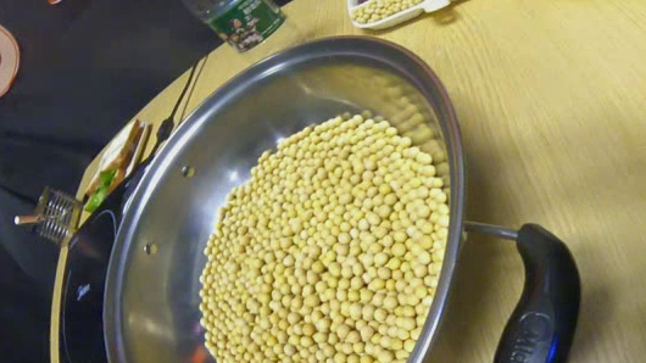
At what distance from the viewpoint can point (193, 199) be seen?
11.65 inches

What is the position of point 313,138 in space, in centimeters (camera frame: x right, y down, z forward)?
(-0.7, -3.1, 25.6)

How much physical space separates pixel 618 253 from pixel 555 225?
0.033 m

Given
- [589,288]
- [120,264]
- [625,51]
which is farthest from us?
[120,264]

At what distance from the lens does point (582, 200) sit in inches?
6.17

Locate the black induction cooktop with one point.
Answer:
(84, 331)

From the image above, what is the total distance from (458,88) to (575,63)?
76 millimetres

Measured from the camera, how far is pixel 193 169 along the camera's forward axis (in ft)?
0.965

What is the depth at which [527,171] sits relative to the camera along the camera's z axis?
0.182m

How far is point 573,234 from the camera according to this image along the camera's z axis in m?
0.151

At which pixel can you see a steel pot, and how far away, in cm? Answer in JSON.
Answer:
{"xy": [170, 307], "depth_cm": 26.5}

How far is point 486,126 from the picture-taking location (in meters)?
0.212

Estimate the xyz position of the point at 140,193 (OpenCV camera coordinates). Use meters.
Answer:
(-0.142, 0.001, 0.287)

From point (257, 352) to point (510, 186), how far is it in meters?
0.169

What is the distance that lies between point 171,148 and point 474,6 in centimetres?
26.0

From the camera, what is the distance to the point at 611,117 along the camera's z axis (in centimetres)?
17.1

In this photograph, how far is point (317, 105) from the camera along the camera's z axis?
0.841 ft

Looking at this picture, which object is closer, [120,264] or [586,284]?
[586,284]

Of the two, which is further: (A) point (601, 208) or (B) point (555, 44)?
(B) point (555, 44)
